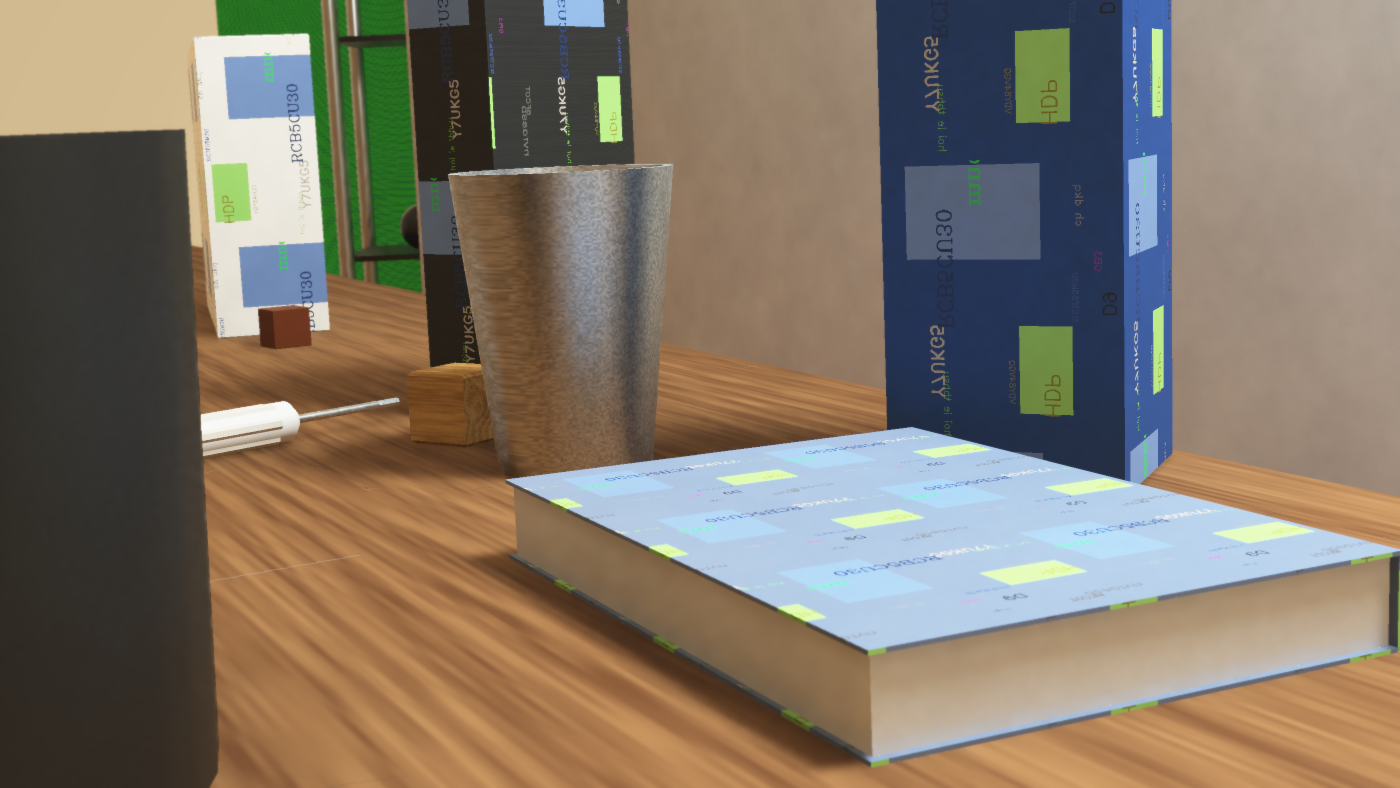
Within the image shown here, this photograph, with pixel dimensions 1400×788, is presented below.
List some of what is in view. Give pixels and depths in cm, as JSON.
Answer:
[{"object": "box", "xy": [257, 179], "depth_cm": 102.5}, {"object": "block", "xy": [284, 327], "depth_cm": 97.2}]

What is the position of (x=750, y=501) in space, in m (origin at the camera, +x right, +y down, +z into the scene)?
(0.012, 0.026, 0.443)

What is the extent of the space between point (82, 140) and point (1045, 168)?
31.1 cm

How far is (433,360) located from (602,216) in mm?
169

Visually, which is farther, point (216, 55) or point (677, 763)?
point (216, 55)

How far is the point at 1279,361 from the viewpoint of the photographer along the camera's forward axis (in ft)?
3.075

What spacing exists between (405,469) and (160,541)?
0.319 metres

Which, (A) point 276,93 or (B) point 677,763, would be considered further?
(A) point 276,93

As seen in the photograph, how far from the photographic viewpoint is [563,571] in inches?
17.90

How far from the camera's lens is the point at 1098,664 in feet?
1.126

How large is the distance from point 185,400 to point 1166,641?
0.609ft

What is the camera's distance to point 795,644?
346 mm

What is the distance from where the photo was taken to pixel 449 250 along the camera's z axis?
703 mm

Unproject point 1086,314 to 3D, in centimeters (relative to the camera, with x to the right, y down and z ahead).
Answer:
(10.9, -2.2, 52.1)

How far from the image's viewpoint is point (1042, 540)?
39.2 centimetres

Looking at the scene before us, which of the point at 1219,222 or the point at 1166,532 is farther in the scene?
the point at 1219,222

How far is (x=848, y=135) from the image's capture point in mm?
1280

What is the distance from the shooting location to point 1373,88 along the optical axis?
2.838ft
